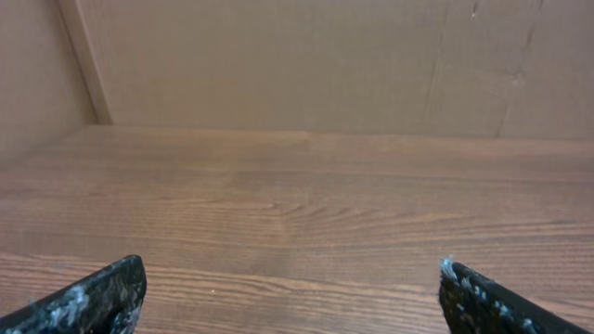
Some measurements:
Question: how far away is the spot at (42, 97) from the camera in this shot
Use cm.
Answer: ~59.1 cm

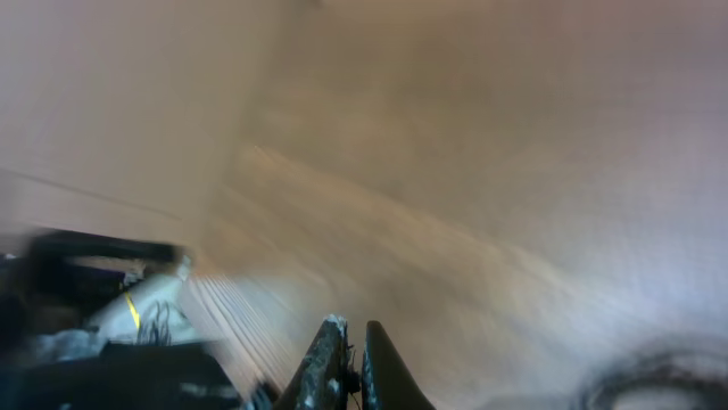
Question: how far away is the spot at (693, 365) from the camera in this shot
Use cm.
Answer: ~32.5 cm

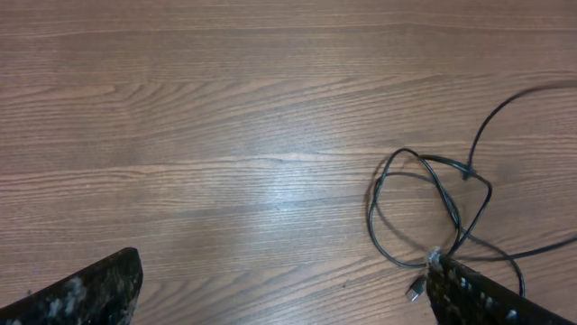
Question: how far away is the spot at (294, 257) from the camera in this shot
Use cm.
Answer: ~41.8 cm

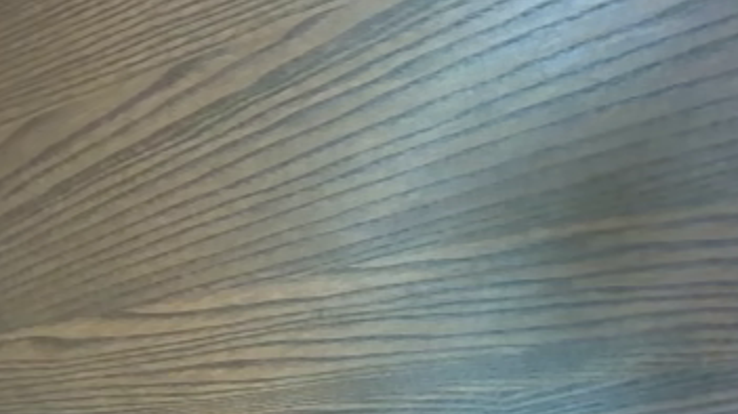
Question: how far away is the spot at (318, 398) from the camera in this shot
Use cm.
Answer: ~35.1 cm

